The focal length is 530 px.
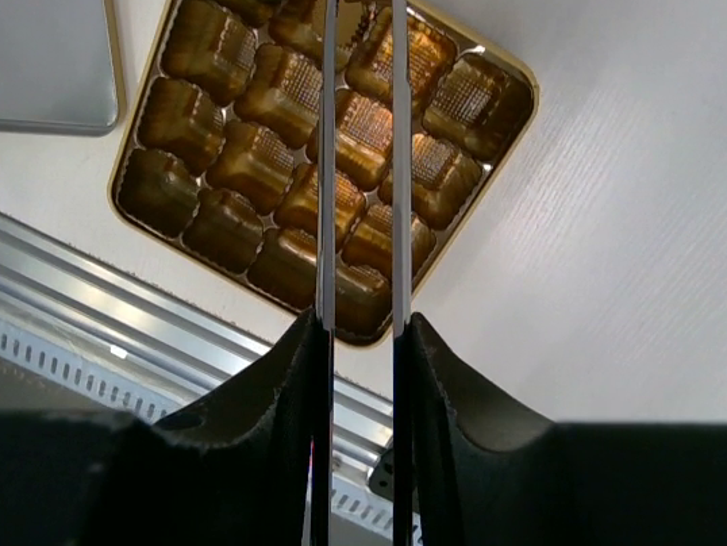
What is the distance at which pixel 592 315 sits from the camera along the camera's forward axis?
0.340 m

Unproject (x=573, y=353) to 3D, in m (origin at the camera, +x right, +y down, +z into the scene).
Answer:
(0.142, 0.054, 0.354)

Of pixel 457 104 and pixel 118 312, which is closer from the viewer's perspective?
pixel 457 104

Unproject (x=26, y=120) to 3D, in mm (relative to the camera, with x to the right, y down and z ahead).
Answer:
(-225, -101, 350)

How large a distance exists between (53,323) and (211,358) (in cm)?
13.2

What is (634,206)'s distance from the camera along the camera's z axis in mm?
306

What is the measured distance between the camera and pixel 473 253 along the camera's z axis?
1.103 ft

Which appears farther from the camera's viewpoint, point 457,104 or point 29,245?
point 29,245

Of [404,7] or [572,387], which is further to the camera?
[572,387]

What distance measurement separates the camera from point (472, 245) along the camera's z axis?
0.334m

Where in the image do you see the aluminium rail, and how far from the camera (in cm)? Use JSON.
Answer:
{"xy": [143, 303], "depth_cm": 39.9}

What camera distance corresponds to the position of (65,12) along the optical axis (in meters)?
0.314

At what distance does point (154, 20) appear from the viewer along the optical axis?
0.308 m

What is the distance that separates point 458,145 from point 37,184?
295 mm

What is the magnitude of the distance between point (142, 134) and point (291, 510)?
25.7 centimetres

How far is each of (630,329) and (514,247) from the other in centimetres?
9.5

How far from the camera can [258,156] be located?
0.303 meters

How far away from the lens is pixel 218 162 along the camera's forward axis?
0.965ft
